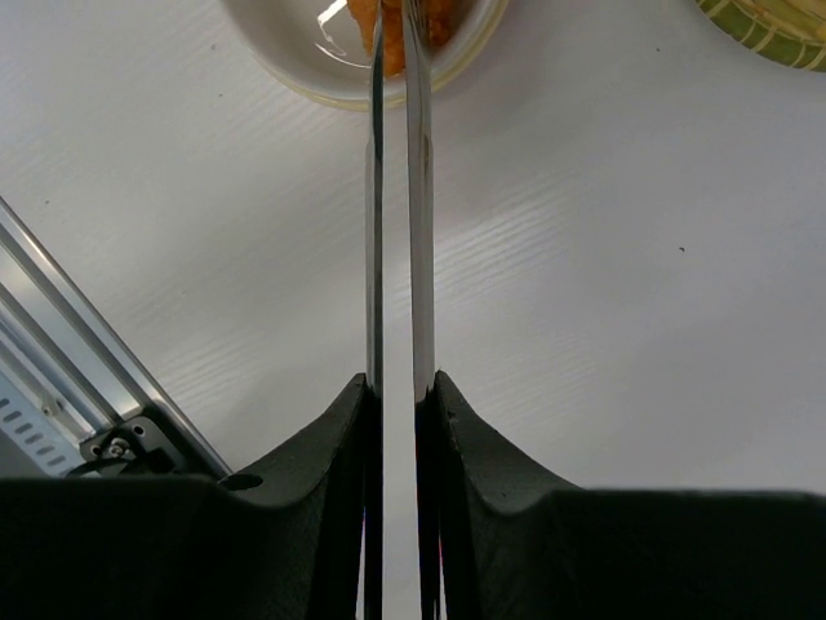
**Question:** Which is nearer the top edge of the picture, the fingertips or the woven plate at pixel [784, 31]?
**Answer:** The woven plate at pixel [784, 31].

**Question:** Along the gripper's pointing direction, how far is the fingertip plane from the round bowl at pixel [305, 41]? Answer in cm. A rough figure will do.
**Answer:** Approximately 14 centimetres.

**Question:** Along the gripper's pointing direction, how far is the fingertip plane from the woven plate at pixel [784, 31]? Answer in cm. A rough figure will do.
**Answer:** Approximately 13 centimetres.

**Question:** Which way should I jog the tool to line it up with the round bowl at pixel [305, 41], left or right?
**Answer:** Left.

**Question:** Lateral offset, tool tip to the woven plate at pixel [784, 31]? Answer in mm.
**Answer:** 149 millimetres right.

